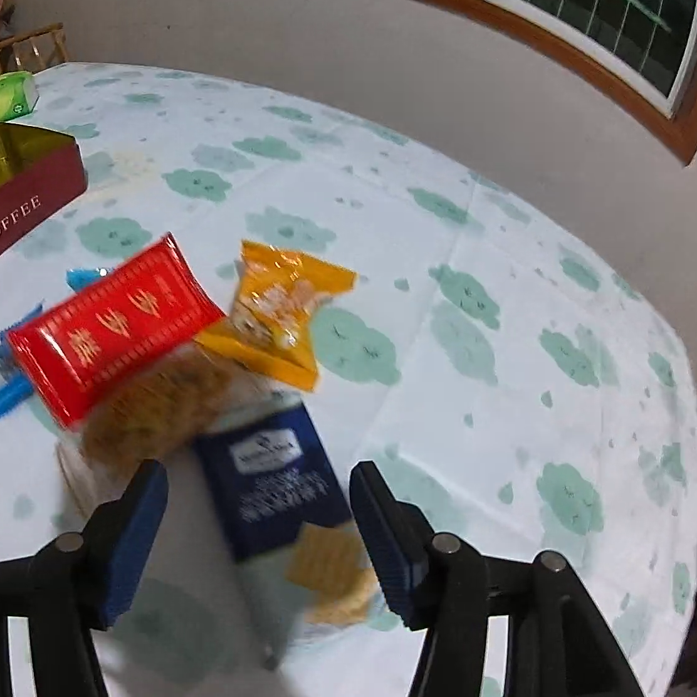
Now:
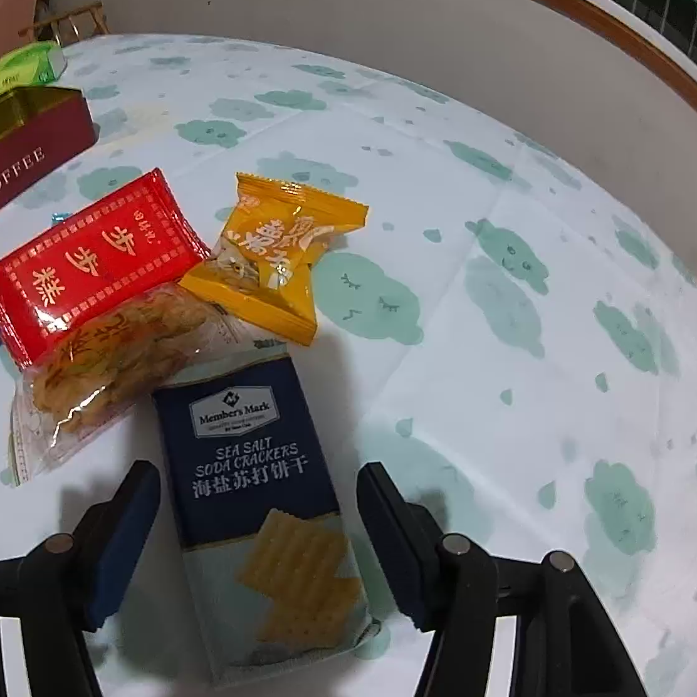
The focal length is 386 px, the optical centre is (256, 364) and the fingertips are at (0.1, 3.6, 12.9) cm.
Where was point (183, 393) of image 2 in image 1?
[222, 438]
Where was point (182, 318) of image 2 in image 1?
[215, 377]
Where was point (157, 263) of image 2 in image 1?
[178, 323]
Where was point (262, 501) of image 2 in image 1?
[296, 518]
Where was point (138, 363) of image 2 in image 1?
[183, 417]
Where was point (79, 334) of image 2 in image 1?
[127, 393]
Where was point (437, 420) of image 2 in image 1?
[417, 442]
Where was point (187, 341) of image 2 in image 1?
[222, 396]
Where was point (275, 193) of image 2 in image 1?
[276, 260]
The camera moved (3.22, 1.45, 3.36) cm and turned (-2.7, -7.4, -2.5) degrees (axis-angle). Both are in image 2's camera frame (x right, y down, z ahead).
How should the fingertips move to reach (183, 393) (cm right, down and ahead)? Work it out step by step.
Match in image 1: (222, 438)
Lens distortion: small
With the camera's turn undone = (222, 438) rotated by (2.7, 7.4, 2.5) degrees = (269, 419)
Disparity in x = 269 - 183 = 86 px
Pixels from centre = 269 - 256 = 13 px
Depth = (focal length * move right - pixels from centre * move ahead) / disparity = (386 * 3.22 - 13 * 3.36) / 86 = (1242.92 - 43.68) / 86 = 1199.24 / 86 = 13.9 cm
Right of the camera = (x - centre x) * depth / focal length = (183 - 256) * 13.9 / 386 = -2.6 cm
Down from the camera = (y - centre y) * depth / focal length = (393 - 364) * 13.9 / 386 = 1.0 cm
From the fingertips = (right, down, depth) - fingertips = (-2.6, 1.0, 13.9) - (0.1, 3.6, 12.9) = (-2.7, -2.6, 1.0) cm
Between the fingers? no
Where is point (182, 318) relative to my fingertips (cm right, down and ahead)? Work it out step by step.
Match in image 1: (215, 377)
Lens distortion: small
With the camera's turn undone = (215, 377) rotated by (2.7, 7.4, 2.5) degrees = (265, 358)
Disparity in x = 265 - 182 = 83 px
Pixels from centre = 265 - 256 = 9 px
Depth = (focal length * move right - pixels from centre * move ahead) / disparity = (386 * 3.22 - 9 * 3.36) / 83 = (1242.92 - 30.24) / 83 = 1212.68 / 83 = 14.6 cm
Right of the camera = (x - centre x) * depth / focal length = (182 - 256) * 14.6 / 386 = -2.8 cm
Down from the camera = (y - centre y) * depth / focal length = (318 - 364) * 14.6 / 386 = -1.7 cm
From the fingertips = (right, down, depth) - fingertips = (-2.8, -1.7, 14.6) - (0.1, 3.6, 12.9) = (-2.9, -5.3, 1.7) cm
Between the fingers? no
